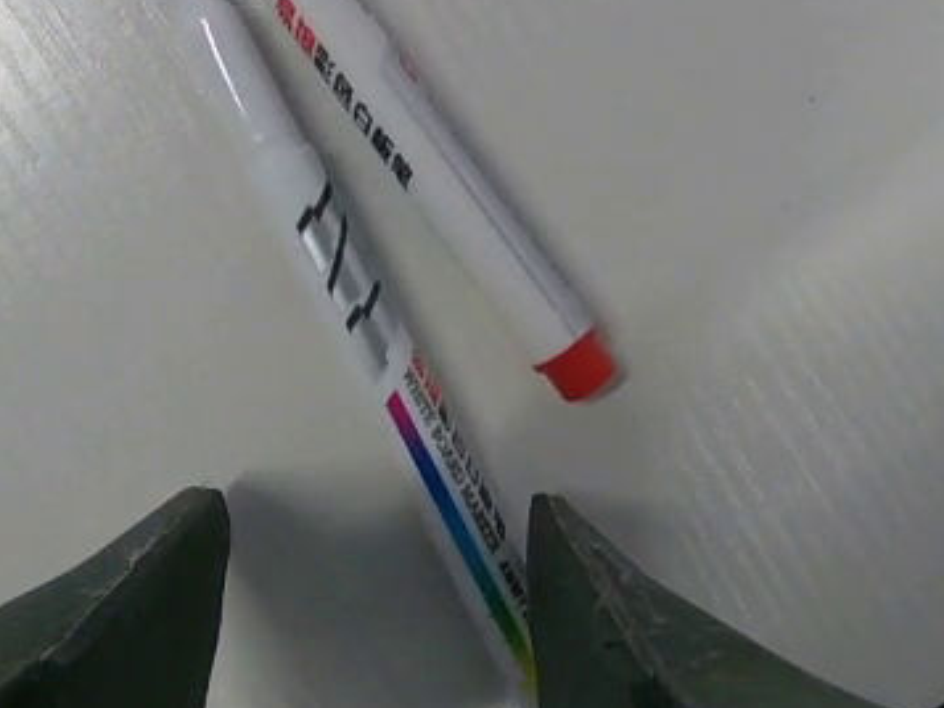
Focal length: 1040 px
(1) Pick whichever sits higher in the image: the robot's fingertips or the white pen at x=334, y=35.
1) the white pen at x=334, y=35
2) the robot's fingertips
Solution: 1
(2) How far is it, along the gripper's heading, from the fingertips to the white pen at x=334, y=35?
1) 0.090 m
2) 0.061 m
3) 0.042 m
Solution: 3
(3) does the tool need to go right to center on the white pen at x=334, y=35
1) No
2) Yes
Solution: 1
